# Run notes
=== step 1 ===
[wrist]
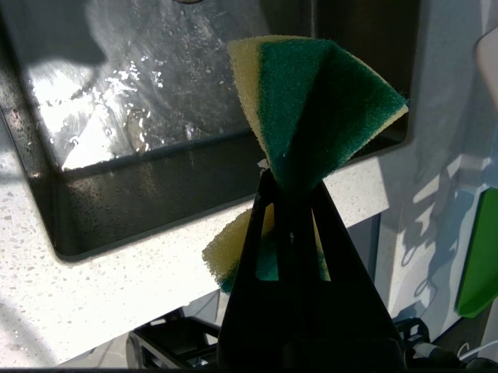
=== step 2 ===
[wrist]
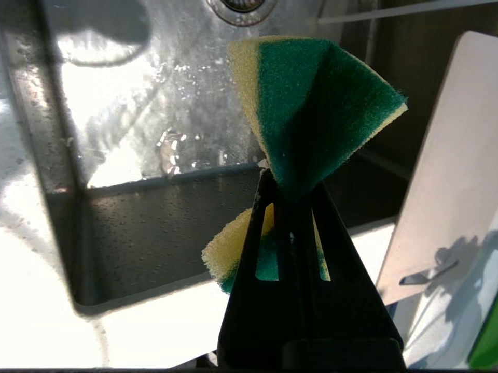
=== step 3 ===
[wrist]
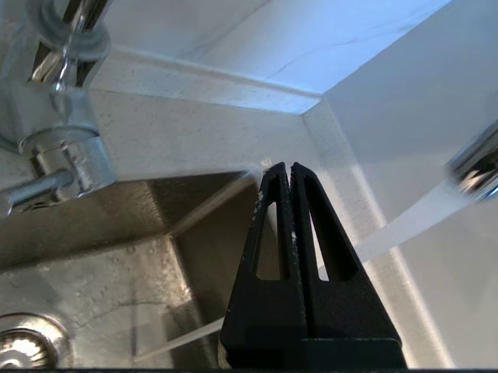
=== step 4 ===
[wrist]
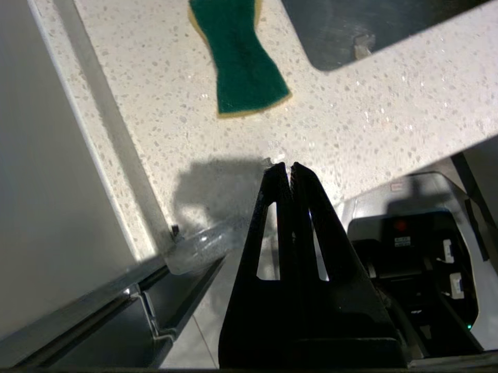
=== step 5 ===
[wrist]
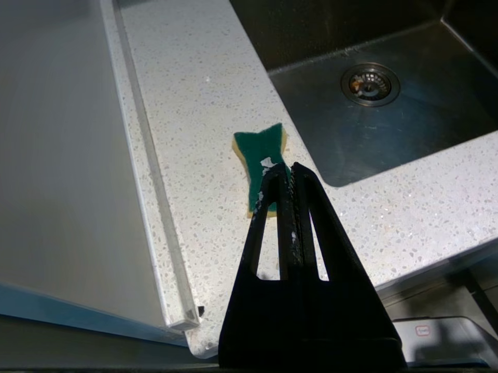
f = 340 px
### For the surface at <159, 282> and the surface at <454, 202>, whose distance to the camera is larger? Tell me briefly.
The surface at <454, 202> sits farther back.

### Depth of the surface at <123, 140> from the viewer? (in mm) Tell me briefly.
Close to 309 mm.

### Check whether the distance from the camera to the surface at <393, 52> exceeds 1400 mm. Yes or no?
no

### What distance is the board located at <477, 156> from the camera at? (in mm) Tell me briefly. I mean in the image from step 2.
I'd say 453 mm.

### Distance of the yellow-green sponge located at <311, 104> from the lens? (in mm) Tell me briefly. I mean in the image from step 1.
Looks like 96 mm.

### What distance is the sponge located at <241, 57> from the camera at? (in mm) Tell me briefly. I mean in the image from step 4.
Around 256 mm.

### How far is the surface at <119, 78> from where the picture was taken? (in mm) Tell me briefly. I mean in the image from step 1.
Maybe 478 mm.

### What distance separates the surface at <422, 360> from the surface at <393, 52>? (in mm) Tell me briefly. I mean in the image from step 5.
They're about 703 mm apart.

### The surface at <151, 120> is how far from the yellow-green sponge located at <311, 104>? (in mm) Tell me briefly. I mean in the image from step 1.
Roughly 455 mm.

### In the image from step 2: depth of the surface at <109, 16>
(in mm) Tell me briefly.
That's 396 mm.

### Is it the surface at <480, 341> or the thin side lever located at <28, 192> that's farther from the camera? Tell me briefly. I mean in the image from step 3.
The surface at <480, 341>, by depth.

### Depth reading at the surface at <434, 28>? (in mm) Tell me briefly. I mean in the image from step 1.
Estimated at 470 mm.

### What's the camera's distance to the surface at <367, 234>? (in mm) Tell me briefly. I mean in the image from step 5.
297 mm or so.

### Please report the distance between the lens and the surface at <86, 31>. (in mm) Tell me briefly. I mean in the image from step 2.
Depth: 390 mm.

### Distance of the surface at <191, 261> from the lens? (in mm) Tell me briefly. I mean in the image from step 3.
That's 523 mm.

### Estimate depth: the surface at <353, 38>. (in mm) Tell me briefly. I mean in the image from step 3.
430 mm.

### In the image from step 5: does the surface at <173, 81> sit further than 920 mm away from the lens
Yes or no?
no

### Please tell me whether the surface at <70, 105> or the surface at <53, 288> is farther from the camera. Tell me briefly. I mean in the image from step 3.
That's the surface at <53, 288>.

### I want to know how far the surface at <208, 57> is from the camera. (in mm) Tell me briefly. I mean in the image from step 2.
About 463 mm from the camera.

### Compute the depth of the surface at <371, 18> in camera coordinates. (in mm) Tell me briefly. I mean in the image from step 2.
533 mm or so.

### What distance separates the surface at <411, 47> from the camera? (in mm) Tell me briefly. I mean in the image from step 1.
The depth is 487 mm.

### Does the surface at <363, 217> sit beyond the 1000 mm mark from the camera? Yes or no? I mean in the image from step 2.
no

